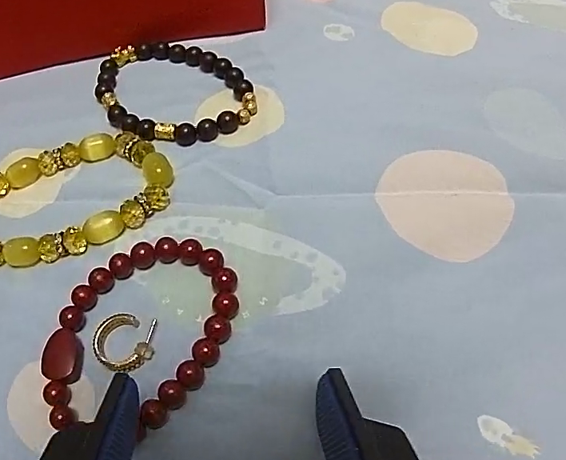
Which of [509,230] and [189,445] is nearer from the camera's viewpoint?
[189,445]

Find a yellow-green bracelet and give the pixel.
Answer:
(98, 150)

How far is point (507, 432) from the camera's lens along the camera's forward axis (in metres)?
0.122

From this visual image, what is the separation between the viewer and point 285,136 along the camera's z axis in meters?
0.181

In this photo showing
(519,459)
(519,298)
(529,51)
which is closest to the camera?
(519,459)

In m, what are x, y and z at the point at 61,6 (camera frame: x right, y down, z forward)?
(-0.093, -0.099, 0.184)

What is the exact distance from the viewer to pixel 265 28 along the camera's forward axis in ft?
0.708

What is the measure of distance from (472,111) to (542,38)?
0.276 feet

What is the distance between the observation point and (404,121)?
18.4 centimetres

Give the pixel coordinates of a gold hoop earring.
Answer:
(117, 342)

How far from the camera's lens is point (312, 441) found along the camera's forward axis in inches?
4.86

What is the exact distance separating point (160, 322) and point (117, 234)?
0.036m

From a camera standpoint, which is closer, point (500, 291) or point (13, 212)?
point (500, 291)

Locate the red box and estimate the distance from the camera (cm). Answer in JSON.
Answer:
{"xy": [65, 22], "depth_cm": 19.1}

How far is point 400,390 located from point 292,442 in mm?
33

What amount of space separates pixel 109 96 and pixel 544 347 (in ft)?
0.599

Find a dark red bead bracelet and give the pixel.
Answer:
(217, 303)

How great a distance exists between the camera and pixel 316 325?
0.464 feet

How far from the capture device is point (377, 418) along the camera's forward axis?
0.126 metres

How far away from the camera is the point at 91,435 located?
3.44 inches

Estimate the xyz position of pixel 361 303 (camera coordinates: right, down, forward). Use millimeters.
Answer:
(23, 21, 144)
